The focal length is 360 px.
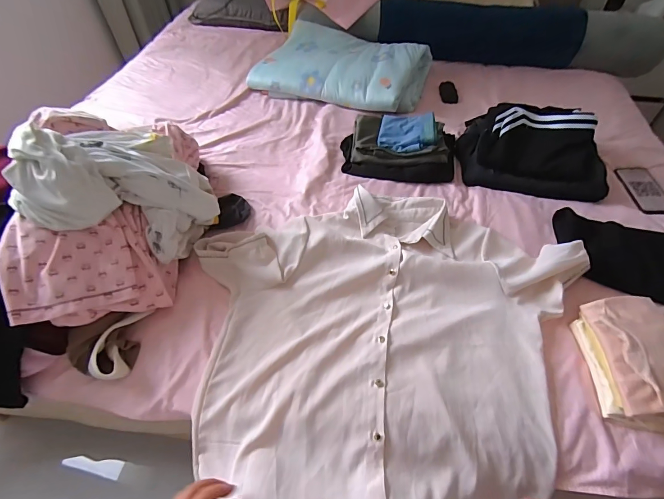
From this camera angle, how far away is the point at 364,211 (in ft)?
2.480

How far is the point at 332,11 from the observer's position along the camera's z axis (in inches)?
49.09

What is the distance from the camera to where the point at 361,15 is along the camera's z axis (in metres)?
1.276

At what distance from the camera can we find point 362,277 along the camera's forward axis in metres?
0.673

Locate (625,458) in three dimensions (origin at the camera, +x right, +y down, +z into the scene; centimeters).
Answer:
(41.9, 29.9, 48.7)

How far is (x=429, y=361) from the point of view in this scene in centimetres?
57.0

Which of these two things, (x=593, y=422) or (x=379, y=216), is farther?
(x=379, y=216)

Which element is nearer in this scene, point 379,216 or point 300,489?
point 300,489

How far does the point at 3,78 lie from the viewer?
59.51 inches

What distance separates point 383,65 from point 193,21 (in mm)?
1030

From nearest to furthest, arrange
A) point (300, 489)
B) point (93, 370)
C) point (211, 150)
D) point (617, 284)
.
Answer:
point (300, 489), point (93, 370), point (617, 284), point (211, 150)

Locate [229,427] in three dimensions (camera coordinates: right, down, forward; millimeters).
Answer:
(-155, 268, 538)

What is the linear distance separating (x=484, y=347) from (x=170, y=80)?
1.277 meters

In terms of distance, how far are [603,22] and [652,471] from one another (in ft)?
4.830

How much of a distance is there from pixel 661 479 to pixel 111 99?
5.072ft

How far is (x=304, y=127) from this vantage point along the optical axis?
1.021 m

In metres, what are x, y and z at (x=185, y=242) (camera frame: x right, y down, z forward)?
(-0.282, -0.012, 0.701)

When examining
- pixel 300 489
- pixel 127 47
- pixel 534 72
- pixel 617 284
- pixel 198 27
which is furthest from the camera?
pixel 127 47

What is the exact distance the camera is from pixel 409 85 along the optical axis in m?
1.090

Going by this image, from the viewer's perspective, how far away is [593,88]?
1.097 meters

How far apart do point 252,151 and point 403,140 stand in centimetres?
39.4

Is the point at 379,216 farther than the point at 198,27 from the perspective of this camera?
No

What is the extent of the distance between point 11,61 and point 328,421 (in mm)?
1933
